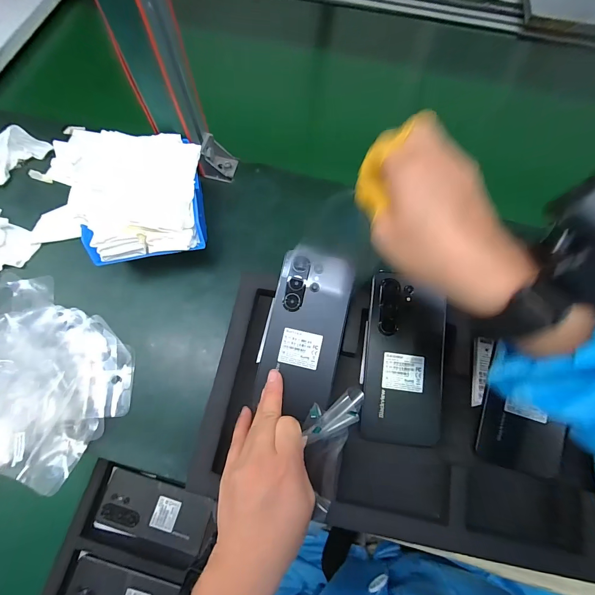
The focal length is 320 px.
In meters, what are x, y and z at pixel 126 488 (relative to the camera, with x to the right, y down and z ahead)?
(-0.272, 0.304, 0.502)

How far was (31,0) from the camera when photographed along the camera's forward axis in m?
0.538

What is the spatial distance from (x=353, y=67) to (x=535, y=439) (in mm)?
1523

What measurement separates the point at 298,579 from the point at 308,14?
5.053 ft

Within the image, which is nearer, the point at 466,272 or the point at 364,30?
the point at 466,272

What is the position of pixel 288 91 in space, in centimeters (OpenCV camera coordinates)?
(-3.6, -85.1, 130.1)

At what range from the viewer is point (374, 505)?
0.921ft

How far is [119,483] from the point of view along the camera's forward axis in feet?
1.653

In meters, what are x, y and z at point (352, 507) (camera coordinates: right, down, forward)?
(0.049, 0.186, 0.279)

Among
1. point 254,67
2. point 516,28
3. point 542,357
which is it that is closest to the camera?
point 542,357

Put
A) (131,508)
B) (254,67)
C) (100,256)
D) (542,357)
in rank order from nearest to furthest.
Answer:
(542,357), (100,256), (131,508), (254,67)

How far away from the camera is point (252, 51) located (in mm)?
1153

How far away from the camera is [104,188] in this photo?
12.66 inches

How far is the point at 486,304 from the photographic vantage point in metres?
0.181

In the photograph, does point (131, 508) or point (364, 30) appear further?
point (364, 30)

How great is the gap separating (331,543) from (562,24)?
0.941 meters

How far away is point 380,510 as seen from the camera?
0.280 metres

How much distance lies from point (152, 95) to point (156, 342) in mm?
262

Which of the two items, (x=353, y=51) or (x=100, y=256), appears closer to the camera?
(x=100, y=256)

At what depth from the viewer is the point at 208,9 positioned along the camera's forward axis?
0.993m

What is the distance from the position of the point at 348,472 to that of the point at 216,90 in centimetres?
135.9

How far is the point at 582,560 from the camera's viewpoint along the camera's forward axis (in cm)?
27.4

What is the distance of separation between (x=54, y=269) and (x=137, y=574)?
1.484 ft
